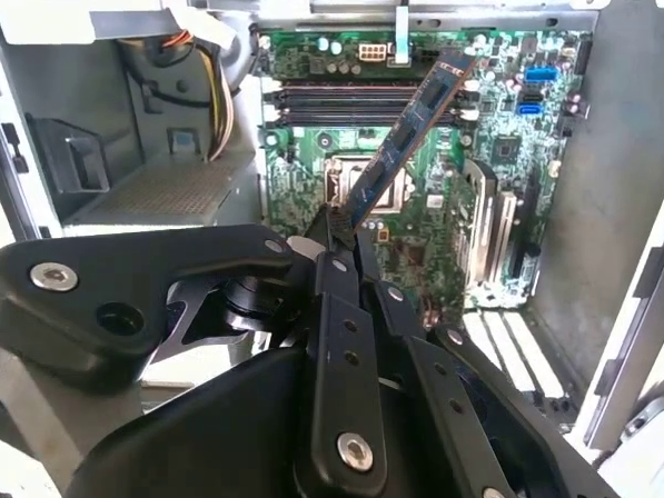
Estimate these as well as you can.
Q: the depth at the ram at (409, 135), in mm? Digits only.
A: 147
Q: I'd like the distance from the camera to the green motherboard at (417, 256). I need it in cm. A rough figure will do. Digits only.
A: 41
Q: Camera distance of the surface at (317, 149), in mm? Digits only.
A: 364
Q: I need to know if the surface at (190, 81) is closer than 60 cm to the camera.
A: Yes
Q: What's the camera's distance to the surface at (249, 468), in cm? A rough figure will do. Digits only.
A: 6
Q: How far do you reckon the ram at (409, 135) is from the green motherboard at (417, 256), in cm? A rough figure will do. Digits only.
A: 27
